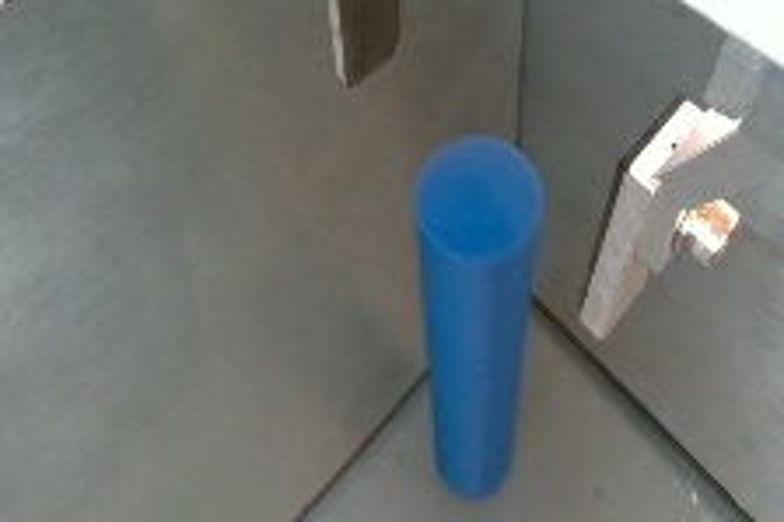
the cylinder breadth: 3.5 centimeters
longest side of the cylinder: 14.6 centimeters
